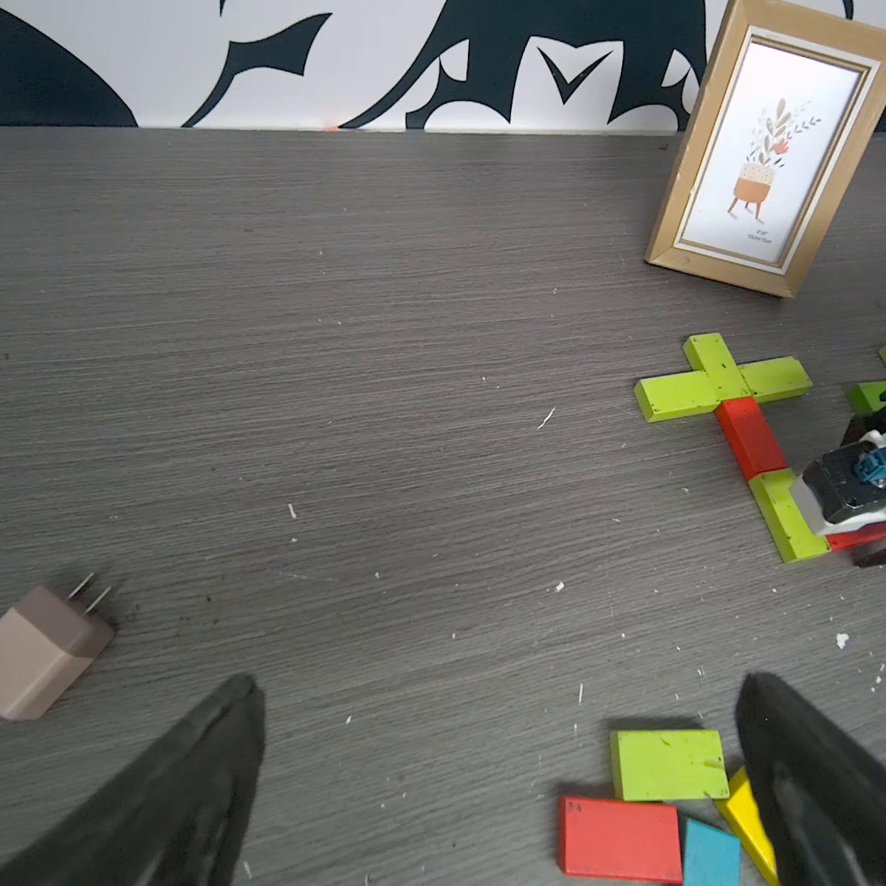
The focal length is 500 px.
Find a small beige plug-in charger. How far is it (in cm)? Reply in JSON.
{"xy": [48, 638], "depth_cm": 24.5}
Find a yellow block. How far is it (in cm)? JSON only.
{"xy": [742, 816], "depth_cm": 26.0}
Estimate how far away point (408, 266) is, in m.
0.430
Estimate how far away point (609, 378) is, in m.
0.400
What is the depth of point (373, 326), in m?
0.394
